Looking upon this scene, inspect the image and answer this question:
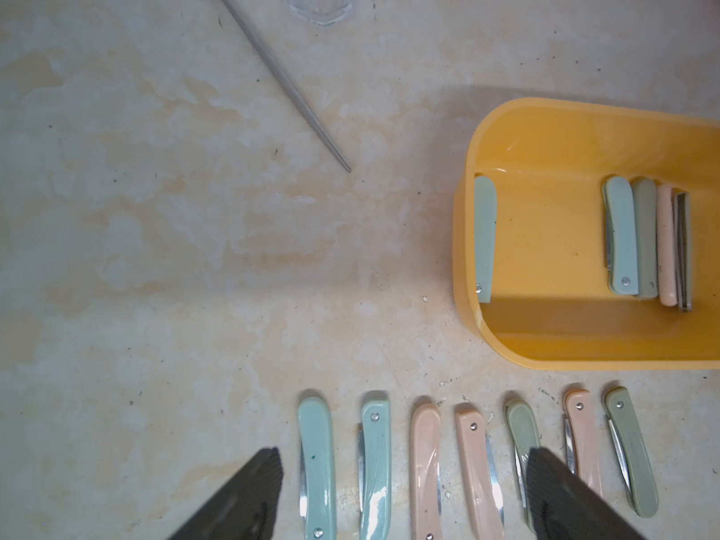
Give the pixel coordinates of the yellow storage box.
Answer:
(607, 361)

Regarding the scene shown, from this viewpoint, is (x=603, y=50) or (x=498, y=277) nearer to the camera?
(x=498, y=277)

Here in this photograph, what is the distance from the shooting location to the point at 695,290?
226 millimetres

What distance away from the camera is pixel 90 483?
21.9 cm

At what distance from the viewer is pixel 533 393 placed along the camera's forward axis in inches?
9.10

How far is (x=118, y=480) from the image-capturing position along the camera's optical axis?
219 millimetres

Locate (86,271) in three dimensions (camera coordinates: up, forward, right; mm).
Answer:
(-1, 233, -191)

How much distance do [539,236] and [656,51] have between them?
8.64 inches

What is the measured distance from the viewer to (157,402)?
225 millimetres

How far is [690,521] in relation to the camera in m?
0.223

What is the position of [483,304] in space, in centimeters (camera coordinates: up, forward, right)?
(-2.6, 23.1, 10.0)

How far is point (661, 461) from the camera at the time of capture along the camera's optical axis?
22.7 centimetres

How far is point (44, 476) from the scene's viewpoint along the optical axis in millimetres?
219

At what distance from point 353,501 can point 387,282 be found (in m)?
0.154

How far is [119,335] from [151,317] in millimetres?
23

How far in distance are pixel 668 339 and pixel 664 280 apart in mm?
47
